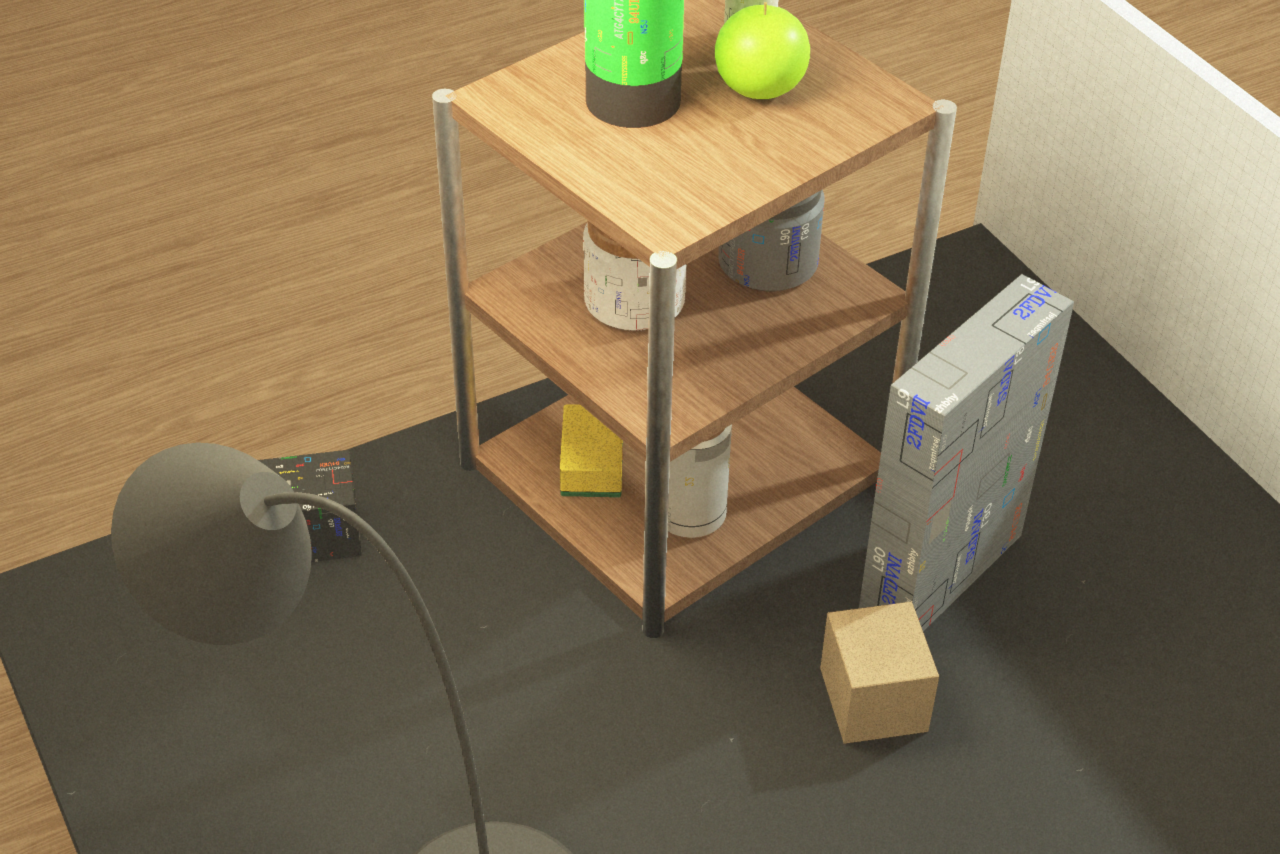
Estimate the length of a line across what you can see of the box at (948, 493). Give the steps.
Actual span: about 29.3 cm
Edges: (919, 622), (992, 299)
Span in the image = sqrt((992 - 919)^2 + (622 - 299)^2) = 331 px
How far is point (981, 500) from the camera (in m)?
1.63
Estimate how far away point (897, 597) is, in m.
1.63
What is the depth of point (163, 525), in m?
1.26
